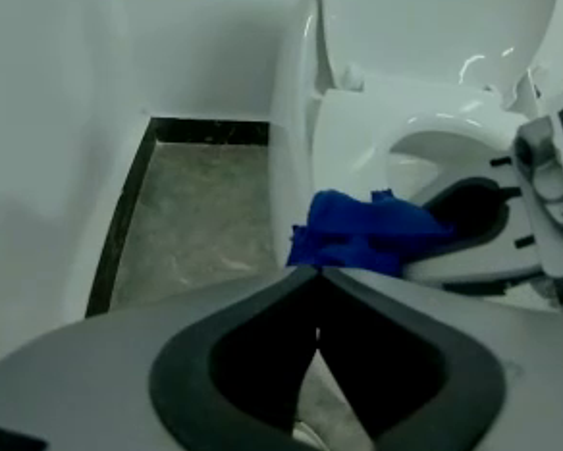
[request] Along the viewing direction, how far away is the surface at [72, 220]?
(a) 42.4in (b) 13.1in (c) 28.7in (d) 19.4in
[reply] (d) 19.4in
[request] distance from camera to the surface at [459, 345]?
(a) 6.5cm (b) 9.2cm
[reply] (a) 6.5cm
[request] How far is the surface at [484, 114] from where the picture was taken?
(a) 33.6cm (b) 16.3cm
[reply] (a) 33.6cm
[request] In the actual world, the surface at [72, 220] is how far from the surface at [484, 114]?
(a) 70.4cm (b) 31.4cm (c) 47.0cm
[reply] (a) 70.4cm
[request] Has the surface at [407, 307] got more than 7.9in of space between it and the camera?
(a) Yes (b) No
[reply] (b) No
